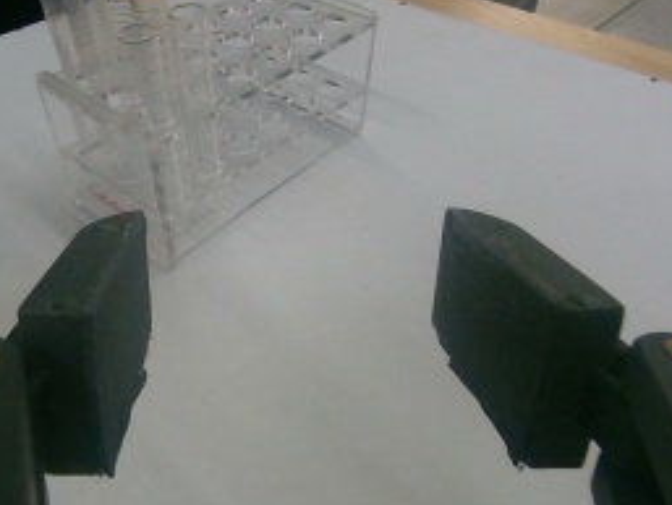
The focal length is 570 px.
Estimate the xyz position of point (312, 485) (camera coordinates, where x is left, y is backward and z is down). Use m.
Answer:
(0.008, -0.194, 0.079)

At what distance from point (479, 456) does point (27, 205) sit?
0.807 ft

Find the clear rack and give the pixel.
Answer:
(223,113)

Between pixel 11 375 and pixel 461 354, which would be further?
pixel 461 354

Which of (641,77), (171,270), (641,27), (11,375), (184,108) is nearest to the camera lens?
(11,375)

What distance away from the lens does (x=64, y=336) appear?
0.07 meters

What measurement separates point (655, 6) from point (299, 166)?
2473mm

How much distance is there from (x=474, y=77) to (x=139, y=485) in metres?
0.34

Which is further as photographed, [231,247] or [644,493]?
[231,247]

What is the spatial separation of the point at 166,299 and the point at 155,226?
0.03 meters

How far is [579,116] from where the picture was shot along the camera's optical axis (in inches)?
14.79

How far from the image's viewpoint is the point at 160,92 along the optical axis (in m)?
0.22

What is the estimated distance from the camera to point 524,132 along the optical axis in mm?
360

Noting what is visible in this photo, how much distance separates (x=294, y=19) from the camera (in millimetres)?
297

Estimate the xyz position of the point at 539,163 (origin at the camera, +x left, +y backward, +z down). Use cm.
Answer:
(-11.2, -33.9, -5.0)

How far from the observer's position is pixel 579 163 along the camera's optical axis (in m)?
0.34

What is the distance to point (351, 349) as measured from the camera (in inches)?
9.29

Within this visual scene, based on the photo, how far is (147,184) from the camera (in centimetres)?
22.7
